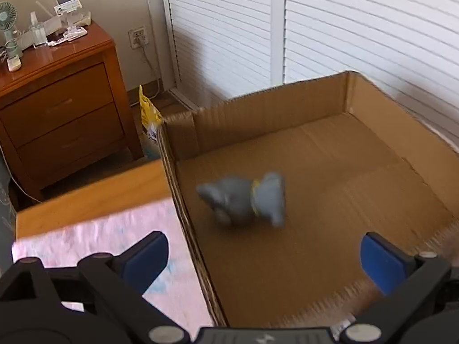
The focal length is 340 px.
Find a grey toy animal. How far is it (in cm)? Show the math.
Position in the image: (235, 199)
Edges: (204, 201), (284, 199)
Size in the image = √((284 - 204)² + (201 - 199)²) = 80 px
Real size ≈ 6.9 cm
Distance = focal length × real size / size in the image = 340 × 6.9 / 80 = 29.3 cm
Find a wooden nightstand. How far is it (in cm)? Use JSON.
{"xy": [60, 112], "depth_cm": 90.6}
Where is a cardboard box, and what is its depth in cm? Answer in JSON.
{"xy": [359, 166], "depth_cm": 36.7}
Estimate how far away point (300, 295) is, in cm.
25.7
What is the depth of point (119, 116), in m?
1.07
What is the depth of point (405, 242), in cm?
28.7
